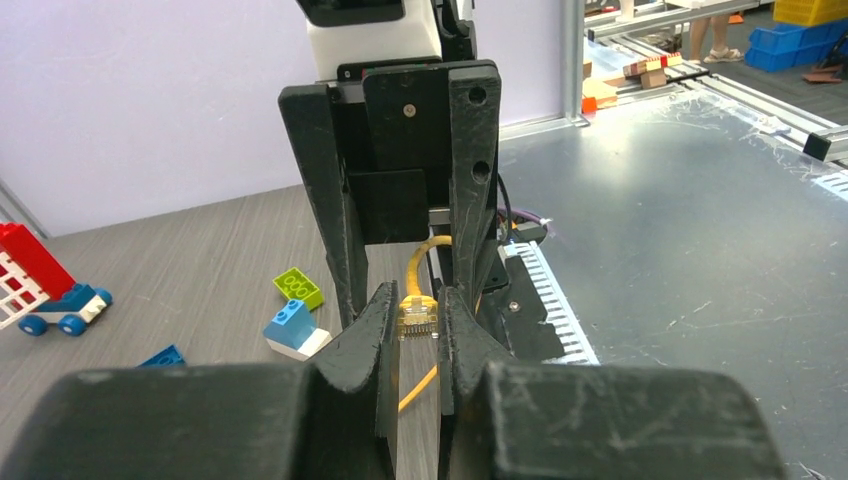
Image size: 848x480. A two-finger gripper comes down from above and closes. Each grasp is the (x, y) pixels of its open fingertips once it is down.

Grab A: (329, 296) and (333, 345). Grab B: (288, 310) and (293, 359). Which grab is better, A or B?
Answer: B

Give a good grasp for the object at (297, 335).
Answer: [[254, 340], [324, 321]]

